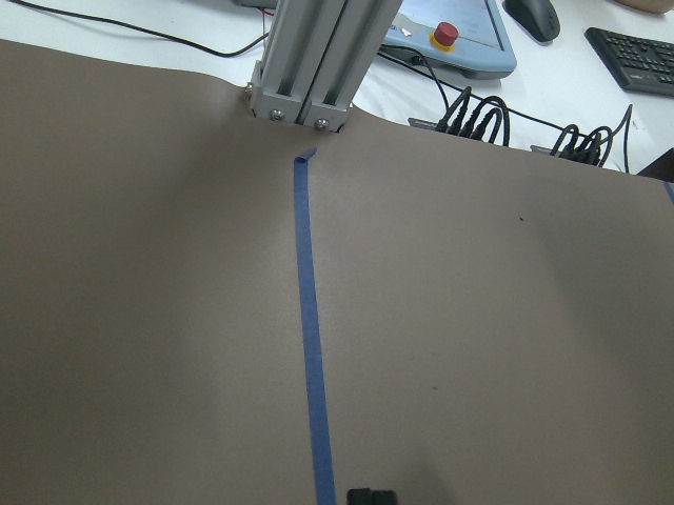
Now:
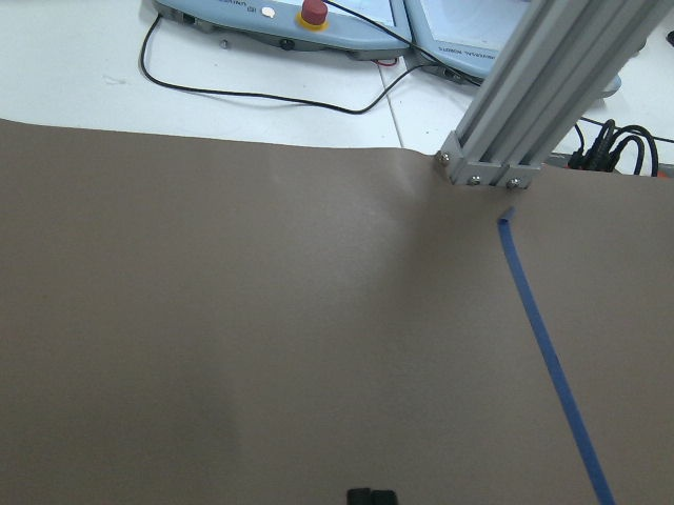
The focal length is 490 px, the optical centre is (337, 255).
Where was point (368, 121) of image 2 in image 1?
[233, 64]
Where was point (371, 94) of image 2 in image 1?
[246, 39]
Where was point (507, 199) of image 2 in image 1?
[312, 139]
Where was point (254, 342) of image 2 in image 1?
out of view
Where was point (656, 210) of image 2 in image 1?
[479, 175]
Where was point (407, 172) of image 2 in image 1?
[208, 98]
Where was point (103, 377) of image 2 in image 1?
out of view
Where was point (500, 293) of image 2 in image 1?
[273, 225]
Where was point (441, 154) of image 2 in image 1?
[248, 85]
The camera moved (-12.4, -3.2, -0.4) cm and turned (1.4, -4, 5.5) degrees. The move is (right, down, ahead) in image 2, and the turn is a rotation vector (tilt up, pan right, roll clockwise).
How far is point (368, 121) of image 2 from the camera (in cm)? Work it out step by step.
Same point in image 1: (233, 64)
Lens distortion: small
With the camera's turn undone = (233, 64) rotated by (-1.4, 4, -5.5) degrees = (252, 89)
Disparity in x = 252 - 368 = -116 px
Pixels from centre = 252 - 337 = -85 px
Depth = (focal length * move right - pixels from centre * move ahead) / disparity = (490 * (-12.4) - (-85) * (-0.4)) / (-116) = (-6076 - 34) / (-116) = -6110 / (-116) = 52.7 cm
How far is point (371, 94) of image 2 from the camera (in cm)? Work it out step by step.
Same point in image 1: (246, 39)
Lens distortion: small
With the camera's turn undone = (246, 39) rotated by (-1.4, 4, -5.5) degrees = (262, 63)
Disparity in x = 262 - 371 = -109 px
Pixels from centre = 262 - 337 = -75 px
Depth = (focal length * move right - pixels from centre * move ahead) / disparity = (490 * (-12.4) - (-75) * (-0.4)) / (-109) = (-6076 - 30) / (-109) = -6106 / (-109) = 56.0 cm
